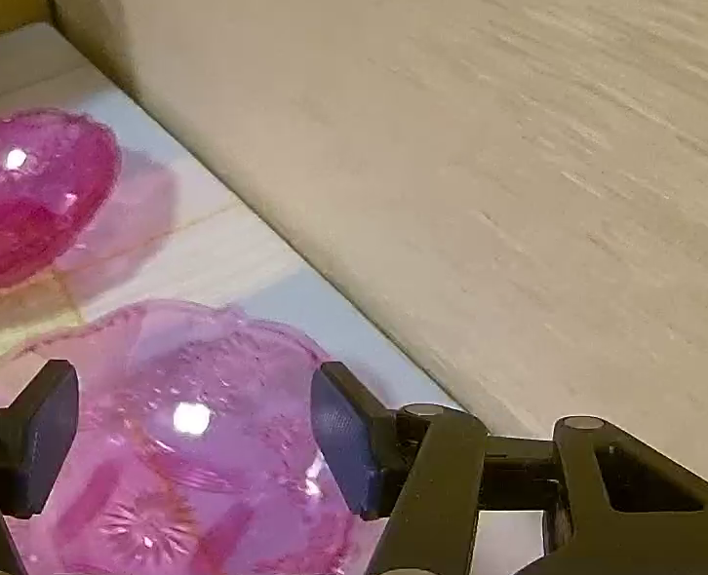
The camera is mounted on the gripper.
1. Which object has the greater depth, pixel (x=291, y=490) or pixel (x=58, y=43)?
Pixel (x=58, y=43).
2. How far from the camera would you say pixel (x=559, y=37) is?
About 0.184 meters.
3. If I'm looking through this camera, how far away is pixel (x=395, y=247)?
About 0.318 meters.
4. Pixel (x=442, y=219) is how far from the camera?
About 0.278 meters.
